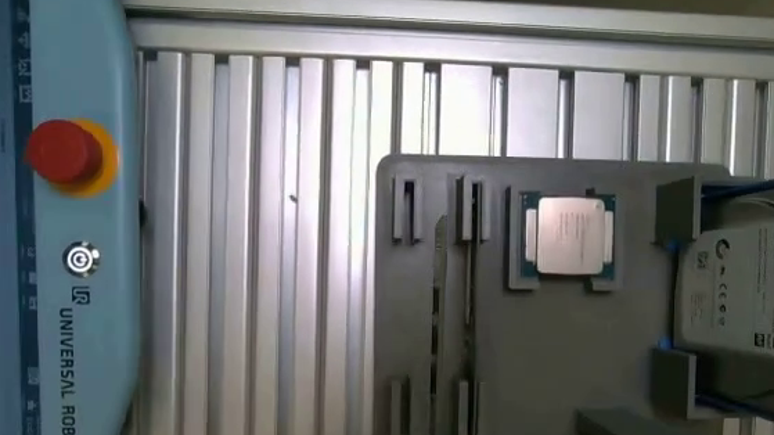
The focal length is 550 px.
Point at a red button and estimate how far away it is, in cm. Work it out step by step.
Position in the image: (64, 151)
Opposite edges: (45, 177), (82, 128)
Span in the image = sqrt((82 - 45)^2 + (177 - 128)^2) = 61 px
Actual span: about 2.8 cm
Distance = focal length * actual span / span in the image = 550 * 2.8 / 61 = 25.2 cm
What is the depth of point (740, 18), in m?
0.32
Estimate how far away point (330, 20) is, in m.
0.31
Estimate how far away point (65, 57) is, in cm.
26.3
